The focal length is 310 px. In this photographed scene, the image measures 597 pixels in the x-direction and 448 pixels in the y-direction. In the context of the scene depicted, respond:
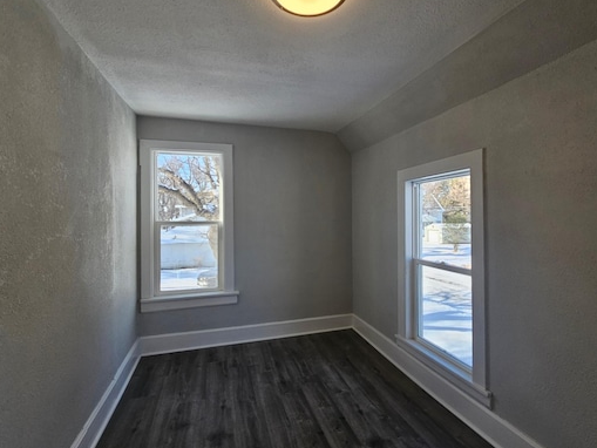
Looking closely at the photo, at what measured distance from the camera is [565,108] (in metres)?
1.44

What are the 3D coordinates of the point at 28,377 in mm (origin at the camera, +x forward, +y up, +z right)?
(1351, -615, -1087)

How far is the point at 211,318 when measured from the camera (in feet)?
11.0

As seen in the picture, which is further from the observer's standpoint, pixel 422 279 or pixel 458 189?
pixel 422 279

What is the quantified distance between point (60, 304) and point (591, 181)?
101 inches

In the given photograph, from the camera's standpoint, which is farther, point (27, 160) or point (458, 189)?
point (458, 189)

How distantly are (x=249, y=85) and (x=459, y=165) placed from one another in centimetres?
162

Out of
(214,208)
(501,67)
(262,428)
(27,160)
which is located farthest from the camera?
(214,208)

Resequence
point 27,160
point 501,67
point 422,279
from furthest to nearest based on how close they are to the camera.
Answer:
1. point 422,279
2. point 501,67
3. point 27,160

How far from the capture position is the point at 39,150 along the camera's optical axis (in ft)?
4.63

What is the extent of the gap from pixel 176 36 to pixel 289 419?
246cm

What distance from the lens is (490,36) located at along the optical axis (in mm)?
1536

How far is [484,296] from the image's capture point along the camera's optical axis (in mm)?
1925

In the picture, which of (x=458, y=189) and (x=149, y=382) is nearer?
(x=458, y=189)

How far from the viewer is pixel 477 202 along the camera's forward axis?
1947 millimetres

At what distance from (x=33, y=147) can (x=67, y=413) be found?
1319 mm

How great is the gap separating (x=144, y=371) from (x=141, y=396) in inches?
16.5

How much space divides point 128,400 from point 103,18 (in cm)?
250

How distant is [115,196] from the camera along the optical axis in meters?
2.45

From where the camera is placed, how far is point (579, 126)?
4.54 feet

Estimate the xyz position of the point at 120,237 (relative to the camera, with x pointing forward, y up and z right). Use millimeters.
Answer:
(2562, -99, -1403)

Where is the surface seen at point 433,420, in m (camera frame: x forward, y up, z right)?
(2.11, -1.31, 0.91)

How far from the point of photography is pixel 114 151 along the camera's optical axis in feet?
7.93
